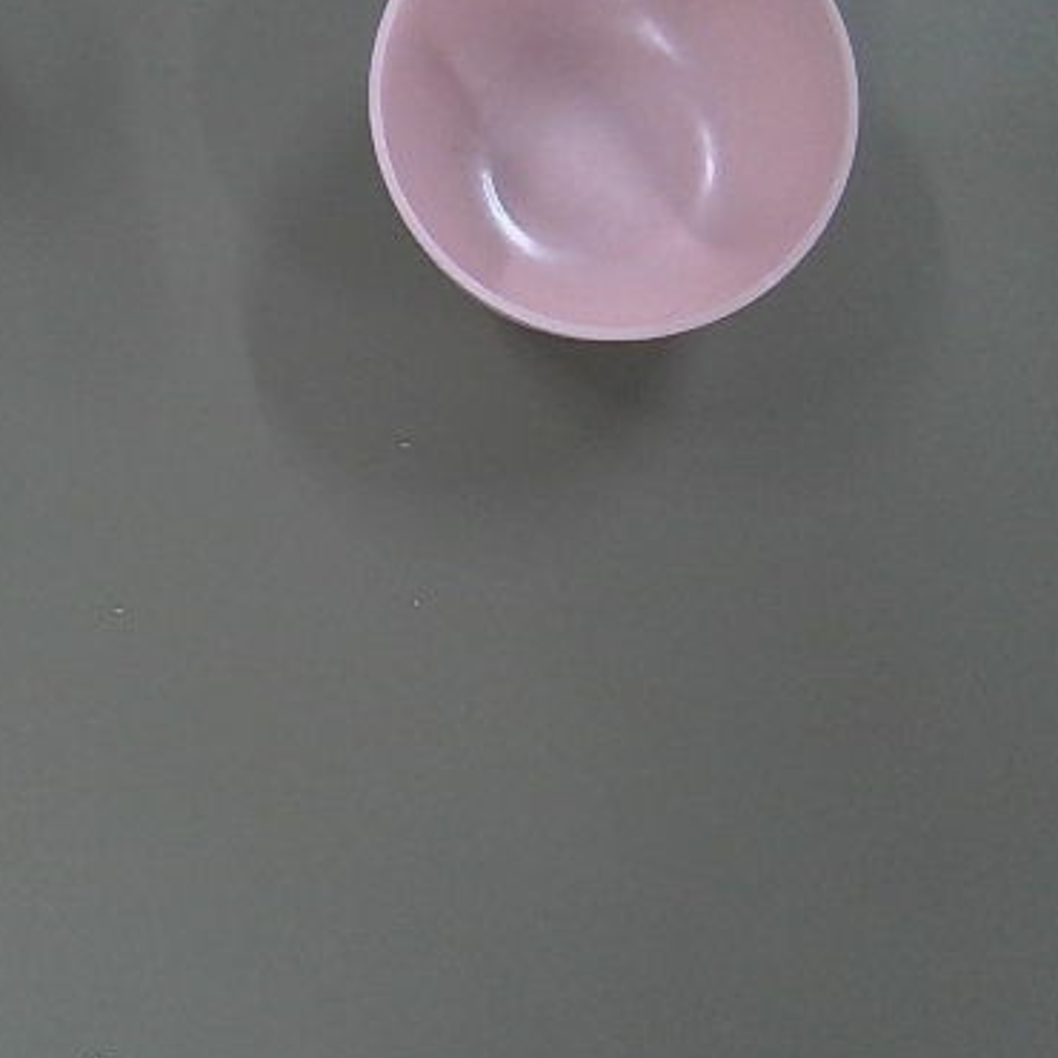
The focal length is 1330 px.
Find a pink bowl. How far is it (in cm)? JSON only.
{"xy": [616, 110], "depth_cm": 41.3}
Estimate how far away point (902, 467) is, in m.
0.41
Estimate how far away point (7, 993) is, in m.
0.39
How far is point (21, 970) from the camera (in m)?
0.39
